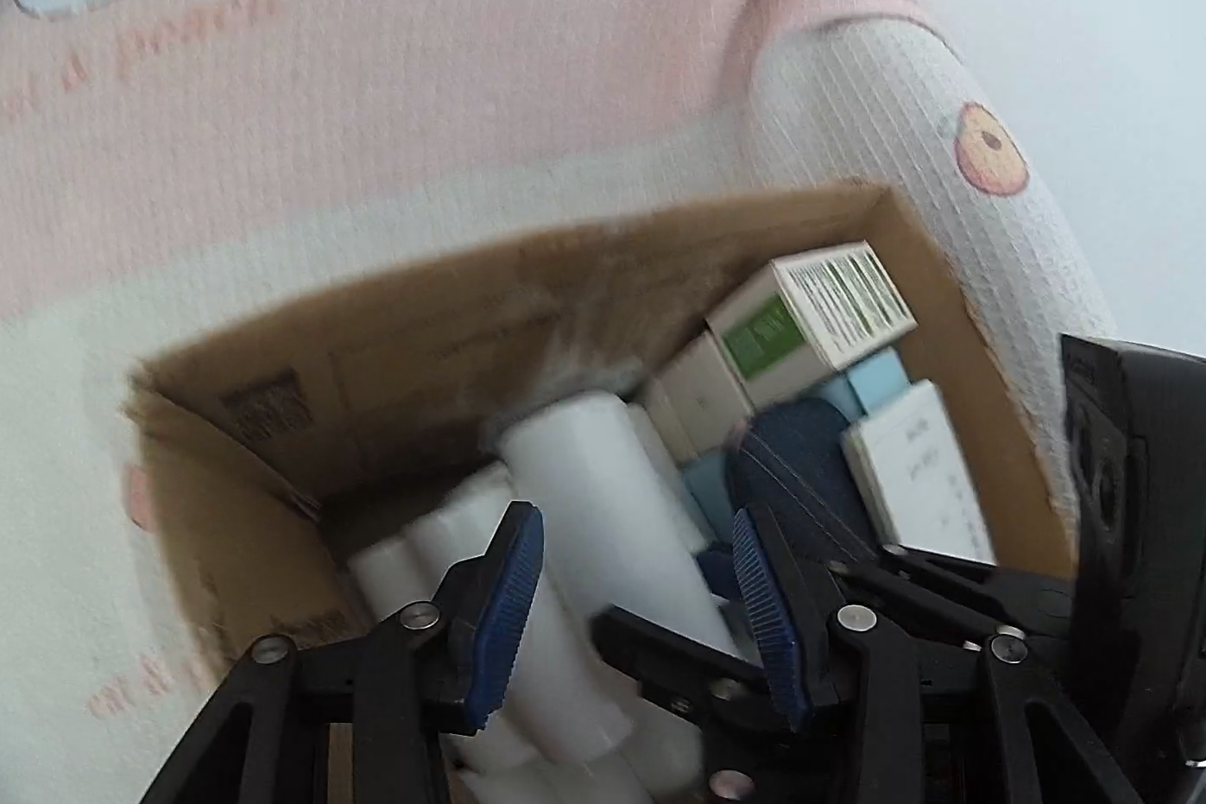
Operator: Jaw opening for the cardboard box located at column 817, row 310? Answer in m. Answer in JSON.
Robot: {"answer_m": 0.044}
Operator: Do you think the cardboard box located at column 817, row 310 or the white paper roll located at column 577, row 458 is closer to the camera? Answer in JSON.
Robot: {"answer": "white paper roll"}
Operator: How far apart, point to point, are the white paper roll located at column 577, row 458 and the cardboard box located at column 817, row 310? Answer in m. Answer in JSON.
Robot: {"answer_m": 0.097}
